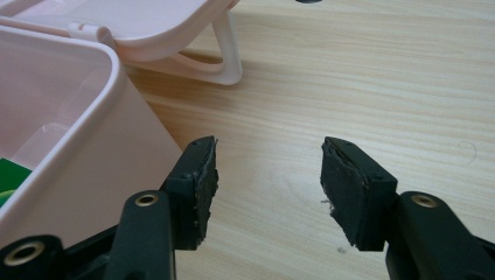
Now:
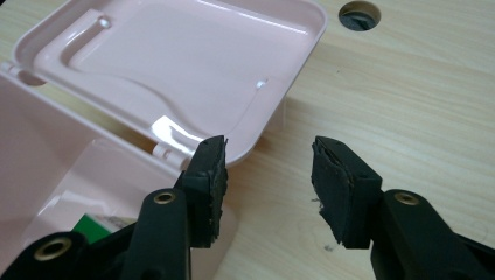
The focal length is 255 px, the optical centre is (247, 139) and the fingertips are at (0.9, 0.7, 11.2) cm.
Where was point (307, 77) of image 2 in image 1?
[266, 43]
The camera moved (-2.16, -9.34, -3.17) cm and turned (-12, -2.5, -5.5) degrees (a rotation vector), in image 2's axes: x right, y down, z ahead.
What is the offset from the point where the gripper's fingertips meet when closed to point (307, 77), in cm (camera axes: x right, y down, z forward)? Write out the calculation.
Same point in image 1: (266, 43)
Lens distortion: small
Without the rotation = (266, 43) rotated by (12, 2.5, 5.5) degrees = (293, -22)
Shift in y = -22 - 77 = -99 px
Pixels from centre = -22 - 139 = -161 px
Depth = (focal length * move down - pixels from centre * move ahead) / shift = (255 * (-9.34) - (-161) * (-3.17)) / (-99) = (-2381.7 - 510.37) / (-99) = -2892.07 / (-99) = 29.2 cm
Right of the camera ~ 7.0 cm
Down from the camera ~ -7.2 cm
From the fingertips = (right, down, depth) - fingertips = (7.0, -7.2, 29.2) - (0.9, 0.7, 11.2) = (6.1, -7.9, 18.0) cm
Between the fingers? no
